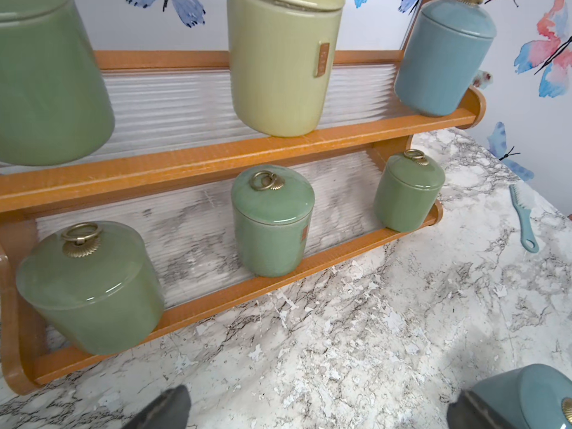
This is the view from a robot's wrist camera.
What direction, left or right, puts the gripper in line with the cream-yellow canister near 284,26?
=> left
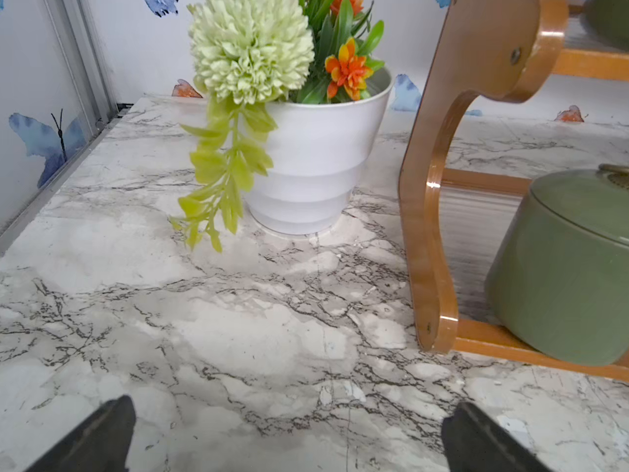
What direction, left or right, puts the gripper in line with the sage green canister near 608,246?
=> right
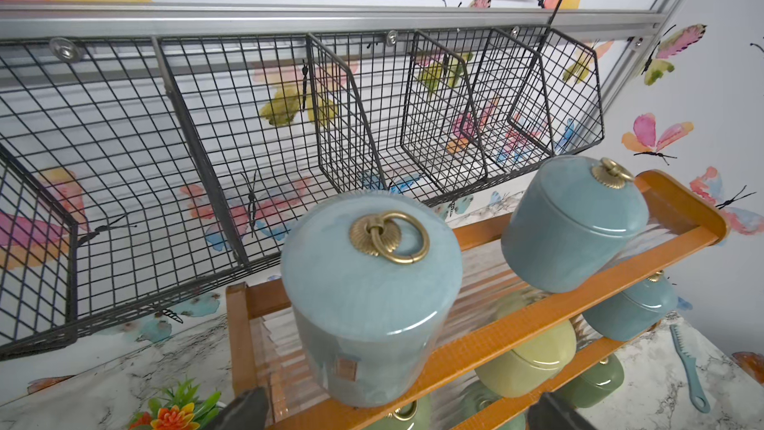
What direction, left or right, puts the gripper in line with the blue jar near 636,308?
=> right
